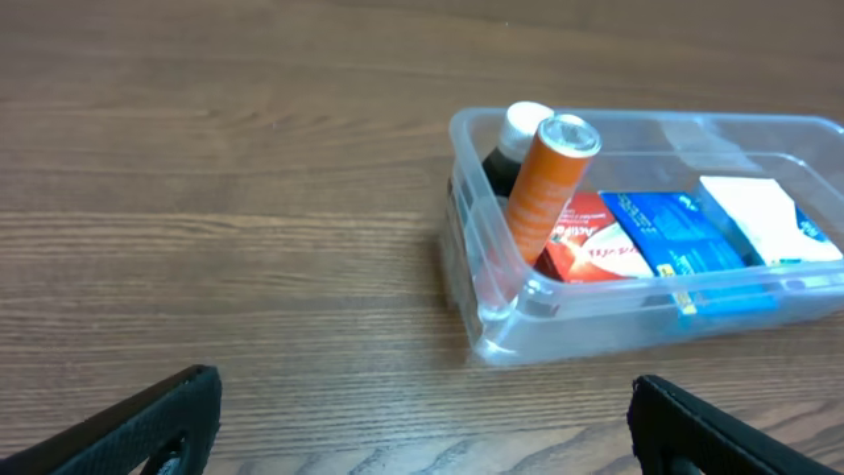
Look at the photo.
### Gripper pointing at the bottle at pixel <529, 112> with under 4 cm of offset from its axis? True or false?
false

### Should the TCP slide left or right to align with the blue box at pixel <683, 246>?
right

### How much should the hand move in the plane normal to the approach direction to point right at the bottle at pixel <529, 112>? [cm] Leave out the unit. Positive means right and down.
5.7, -3.2

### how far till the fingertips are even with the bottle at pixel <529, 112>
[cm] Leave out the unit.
16.5

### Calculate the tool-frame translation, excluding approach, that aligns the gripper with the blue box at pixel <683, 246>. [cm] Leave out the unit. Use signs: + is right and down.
18.4, 6.5

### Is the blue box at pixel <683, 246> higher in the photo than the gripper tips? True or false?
true

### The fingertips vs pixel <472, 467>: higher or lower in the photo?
higher

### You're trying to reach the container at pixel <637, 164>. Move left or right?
right

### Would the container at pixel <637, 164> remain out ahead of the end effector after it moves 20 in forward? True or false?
false

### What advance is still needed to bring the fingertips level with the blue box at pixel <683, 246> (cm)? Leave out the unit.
19.8

